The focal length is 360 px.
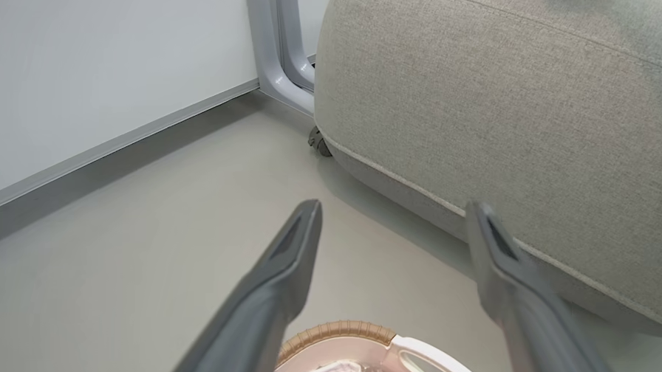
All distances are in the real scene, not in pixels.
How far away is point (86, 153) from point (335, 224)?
35.6 cm

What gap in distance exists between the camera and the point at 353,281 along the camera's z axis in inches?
18.58

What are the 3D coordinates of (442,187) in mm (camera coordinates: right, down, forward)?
(130, 1, 405)

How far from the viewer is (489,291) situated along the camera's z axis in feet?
0.271

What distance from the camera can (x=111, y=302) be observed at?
451 millimetres

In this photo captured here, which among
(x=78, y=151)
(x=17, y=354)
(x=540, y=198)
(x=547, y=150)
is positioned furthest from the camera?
(x=78, y=151)

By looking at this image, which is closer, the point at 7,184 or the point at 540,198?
the point at 540,198

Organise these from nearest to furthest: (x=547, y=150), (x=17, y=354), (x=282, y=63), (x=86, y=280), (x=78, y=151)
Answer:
(x=547, y=150)
(x=17, y=354)
(x=86, y=280)
(x=78, y=151)
(x=282, y=63)

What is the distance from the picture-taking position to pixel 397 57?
14.37 inches

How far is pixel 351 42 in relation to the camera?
400mm

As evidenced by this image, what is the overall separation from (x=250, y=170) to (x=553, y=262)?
47.2 centimetres

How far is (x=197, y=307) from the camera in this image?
0.447 m

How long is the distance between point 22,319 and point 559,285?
614 mm

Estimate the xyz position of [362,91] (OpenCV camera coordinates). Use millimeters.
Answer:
(37, -110, 415)

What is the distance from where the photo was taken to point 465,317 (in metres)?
0.434

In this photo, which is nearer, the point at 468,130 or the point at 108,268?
the point at 468,130

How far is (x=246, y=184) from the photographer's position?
0.601 m

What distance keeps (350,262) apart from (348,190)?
142mm

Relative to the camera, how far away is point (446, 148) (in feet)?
1.220

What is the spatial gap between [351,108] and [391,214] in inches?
7.72

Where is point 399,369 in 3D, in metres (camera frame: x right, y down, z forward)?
(0.053, 0.143, 0.271)

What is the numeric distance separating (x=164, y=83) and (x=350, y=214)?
33.9cm

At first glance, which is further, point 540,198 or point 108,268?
point 108,268
